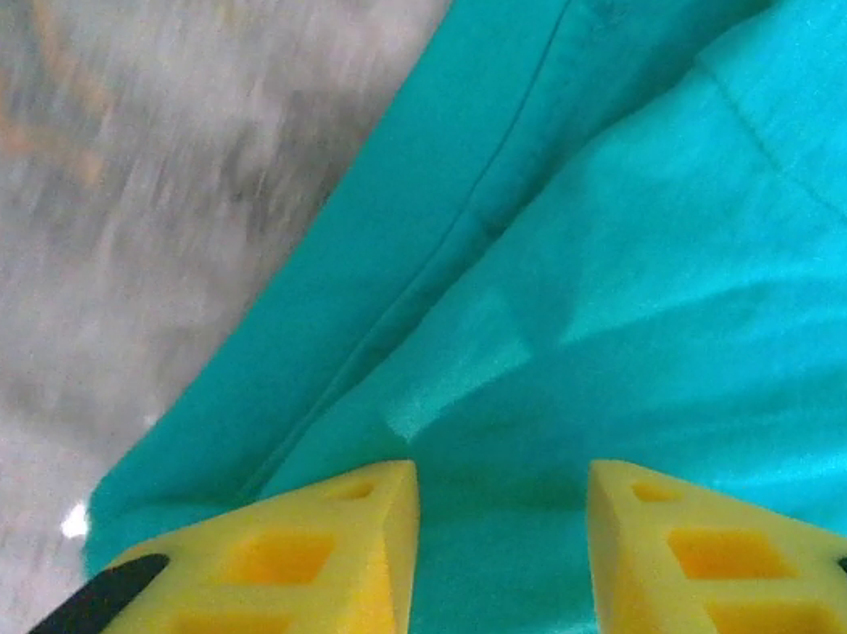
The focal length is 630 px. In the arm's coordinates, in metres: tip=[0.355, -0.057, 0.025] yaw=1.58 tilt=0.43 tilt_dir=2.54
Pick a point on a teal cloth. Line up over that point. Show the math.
Teal cloth: pixel (665, 218)
Going straight down, the gripper lands at: (489, 475)
Error right in the picture ≈ 0.028 m
Error up in the picture ≈ 0.040 m
Picture right, in the arm's axes = (cos(yaw), sin(yaw)) = (cos(1.58), sin(1.58)) = (-0.009, 1.000)
Picture up, in the arm's axes = (-sin(yaw), cos(yaw)) = (-1.000, -0.009)
Move = error right × picture right + error up × picture up = 0.028 × (-0.009, 1.000) + 0.040 × (-1.000, -0.009) = (-0.040, 0.028) m
Goal = tip + move = (0.355, -0.057) + (-0.040, 0.028) = (0.315, -0.029) m
Distance to move = √((-0.040)² + 0.028²) = 0.049 m
Lined up before the move (within 0.02 m)? 0.049 ≥ 0.02, so no
